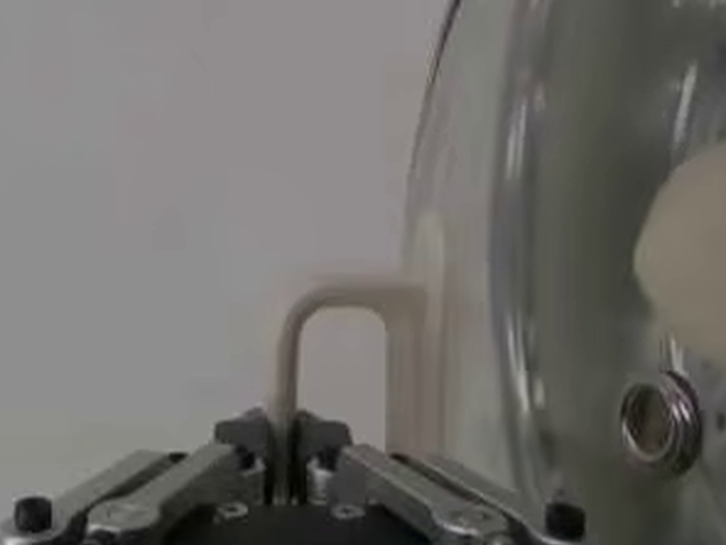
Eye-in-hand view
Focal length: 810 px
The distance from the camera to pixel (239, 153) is 19 in.
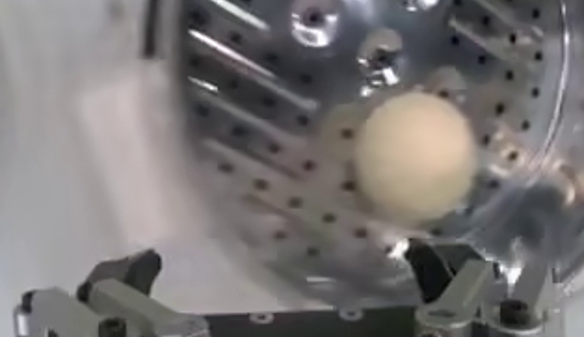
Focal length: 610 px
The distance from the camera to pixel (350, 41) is 14 in.
